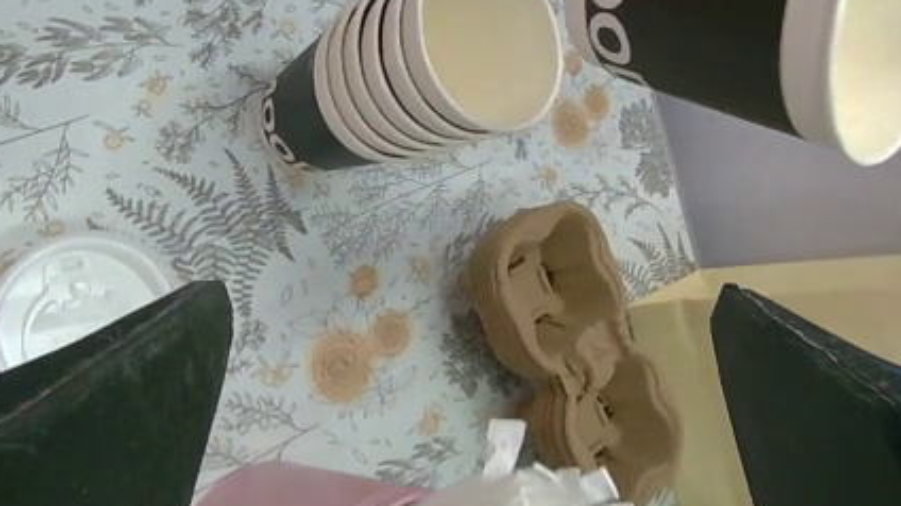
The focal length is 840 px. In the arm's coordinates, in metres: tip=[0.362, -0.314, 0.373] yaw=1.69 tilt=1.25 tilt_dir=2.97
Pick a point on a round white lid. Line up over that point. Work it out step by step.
Round white lid: at (62, 298)
Going straight down, the gripper lands at: (15, 381)
Gap right in the image ≈ 0.012 m
Gap up in the image ≈ 0.040 m
Image right, in the arm's axes = (cos(yaw), sin(yaw)) = (cos(1.69), sin(1.69)) = (-0.119, 0.993)
Image up, in the arm's axes = (-sin(yaw), cos(yaw)) = (-0.993, -0.119)
Move = gap right · image right + gap up · image up = 0.012 · (-0.119, 0.993) + 0.040 · (-0.993, -0.119) = (-0.041, 0.007) m
Goal = tip + move = (0.362, -0.314) + (-0.041, 0.007) = (0.321, -0.307) m
Distance to move = √((-0.041)² + 0.007²) = 0.042 m
Lined up before the move (within 0.02 m)? 0.042 ≥ 0.02, so no
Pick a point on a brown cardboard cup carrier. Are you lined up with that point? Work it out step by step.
Brown cardboard cup carrier: at (572, 347)
Going straight down, the gripper lands at: (15, 381)
Gap right in the image ≈ 0.313 m
Gap up in the image ≈ 0.034 m
Image right, in the arm's axes = (cos(yaw), sin(yaw)) = (cos(1.69), sin(1.69)) = (-0.119, 0.993)
Image up, in the arm's axes = (-sin(yaw), cos(yaw)) = (-0.993, -0.119)
Move = gap right · image right + gap up · image up = 0.313 · (-0.119, 0.993) + 0.034 · (-0.993, -0.119) = (-0.071, 0.307) m
Goal = tip + move = (0.362, -0.314) + (-0.071, 0.307) = (0.291, -0.007) m
Distance to move = √((-0.071)² + 0.307²) = 0.315 m
Lined up (within 0.02 m)? 0.315 ≥ 0.02, so no
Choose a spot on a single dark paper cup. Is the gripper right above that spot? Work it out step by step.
Single dark paper cup: at (753, 7)
Going straight down, the gripper lands at: (15, 381)
Gap right in the image ≈ 0.103 m
Gap up in the image ≈ 0.096 m
Image right, in the arm's axes = (cos(yaw), sin(yaw)) = (cos(1.69), sin(1.69)) = (-0.119, 0.993)
Image up, in the arm's axes = (-sin(yaw), cos(yaw)) = (-0.993, -0.119)
Move = gap right · image right + gap up · image up = 0.103 · (-0.119, 0.993) + 0.096 · (-0.993, -0.119) = (-0.108, 0.091) m
Goal = tip + move = (0.362, -0.314) + (-0.108, 0.091) = (0.254, -0.223) m
Distance to move = √((-0.108)² + 0.091²) = 0.141 m
Lined up (within 0.02 m)? 0.141 ≥ 0.02, so no
